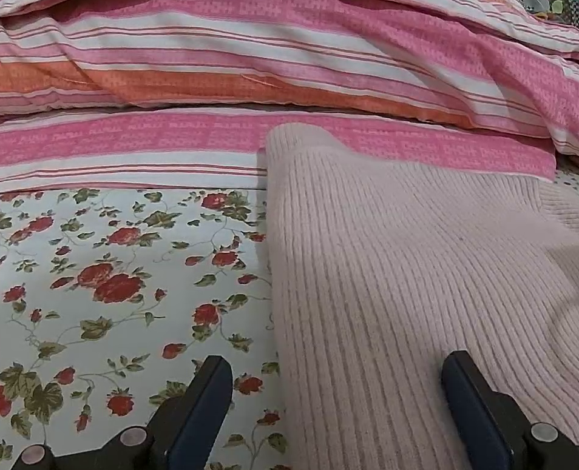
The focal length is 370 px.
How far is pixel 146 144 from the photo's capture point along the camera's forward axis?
0.930 feet

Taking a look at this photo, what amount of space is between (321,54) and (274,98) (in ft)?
0.191

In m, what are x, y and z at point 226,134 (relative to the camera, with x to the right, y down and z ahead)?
(-0.053, -0.082, 0.294)

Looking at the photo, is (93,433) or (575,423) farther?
(93,433)

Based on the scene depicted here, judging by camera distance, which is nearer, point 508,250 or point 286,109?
point 508,250

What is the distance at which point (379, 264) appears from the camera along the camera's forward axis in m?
0.151

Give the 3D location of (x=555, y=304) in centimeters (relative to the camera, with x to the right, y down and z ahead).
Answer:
(11.5, 2.9, 13.1)

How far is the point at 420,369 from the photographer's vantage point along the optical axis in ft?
0.365

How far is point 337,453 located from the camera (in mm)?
95

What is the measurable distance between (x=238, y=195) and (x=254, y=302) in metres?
0.101

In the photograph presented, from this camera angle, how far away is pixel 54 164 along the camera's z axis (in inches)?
10.45

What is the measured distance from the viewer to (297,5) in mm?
271

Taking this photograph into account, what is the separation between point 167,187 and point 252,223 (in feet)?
0.248

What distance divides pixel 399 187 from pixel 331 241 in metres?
0.071

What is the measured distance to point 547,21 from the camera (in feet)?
1.147

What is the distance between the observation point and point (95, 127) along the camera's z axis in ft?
0.999
